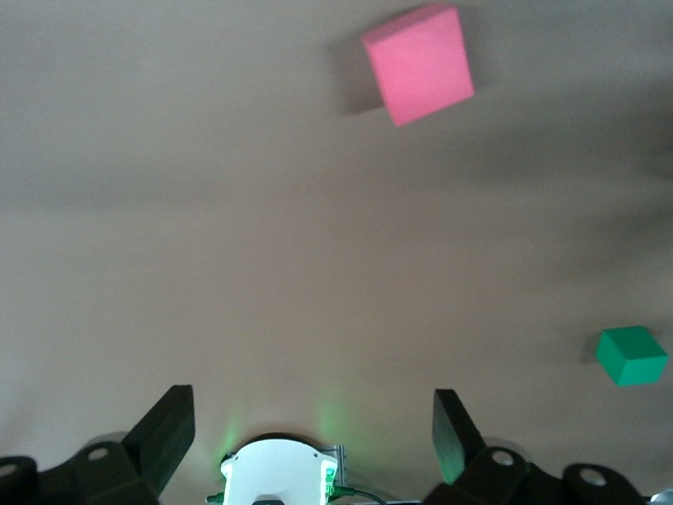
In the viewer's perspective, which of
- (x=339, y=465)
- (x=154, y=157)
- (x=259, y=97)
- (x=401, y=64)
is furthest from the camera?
(x=339, y=465)

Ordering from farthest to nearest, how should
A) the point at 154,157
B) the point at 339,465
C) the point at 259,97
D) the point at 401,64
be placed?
the point at 339,465 > the point at 154,157 > the point at 259,97 > the point at 401,64

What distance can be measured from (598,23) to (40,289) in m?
0.598

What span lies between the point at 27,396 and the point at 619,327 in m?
0.793

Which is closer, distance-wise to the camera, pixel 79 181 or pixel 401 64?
pixel 401 64

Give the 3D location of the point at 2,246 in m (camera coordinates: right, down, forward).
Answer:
(-0.349, -0.011, 0.418)

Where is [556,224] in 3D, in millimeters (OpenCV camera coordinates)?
(227, -34, 423)

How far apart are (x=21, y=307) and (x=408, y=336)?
17.97 inches

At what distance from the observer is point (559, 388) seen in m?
0.581

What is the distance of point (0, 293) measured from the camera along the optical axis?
0.452 m

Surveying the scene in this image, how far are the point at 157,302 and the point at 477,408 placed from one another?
469 millimetres

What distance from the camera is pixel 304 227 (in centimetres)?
41.6

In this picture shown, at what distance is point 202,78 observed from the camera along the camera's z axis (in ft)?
1.090

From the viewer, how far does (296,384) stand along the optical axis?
1.827 ft

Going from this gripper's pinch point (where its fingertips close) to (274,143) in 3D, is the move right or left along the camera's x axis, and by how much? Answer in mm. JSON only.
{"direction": "left", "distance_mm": 48}

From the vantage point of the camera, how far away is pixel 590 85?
345mm

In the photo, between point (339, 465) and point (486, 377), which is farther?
point (339, 465)

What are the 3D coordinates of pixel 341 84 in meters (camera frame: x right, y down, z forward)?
(0.001, -0.144, 0.339)

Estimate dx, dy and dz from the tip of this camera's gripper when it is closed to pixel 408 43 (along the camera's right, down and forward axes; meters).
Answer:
(0.056, -0.205, 0.106)

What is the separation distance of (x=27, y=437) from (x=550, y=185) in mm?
787

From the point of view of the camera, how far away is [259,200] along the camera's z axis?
39.7cm

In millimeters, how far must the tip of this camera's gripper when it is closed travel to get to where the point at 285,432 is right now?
508

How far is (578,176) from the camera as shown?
39.3 cm

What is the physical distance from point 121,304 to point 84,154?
18.1 centimetres

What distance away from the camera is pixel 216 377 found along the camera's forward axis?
0.543 metres

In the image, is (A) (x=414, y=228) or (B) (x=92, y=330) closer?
(A) (x=414, y=228)

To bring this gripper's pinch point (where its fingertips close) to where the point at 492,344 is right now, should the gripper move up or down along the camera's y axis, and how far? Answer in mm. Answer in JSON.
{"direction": "down", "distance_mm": 50}
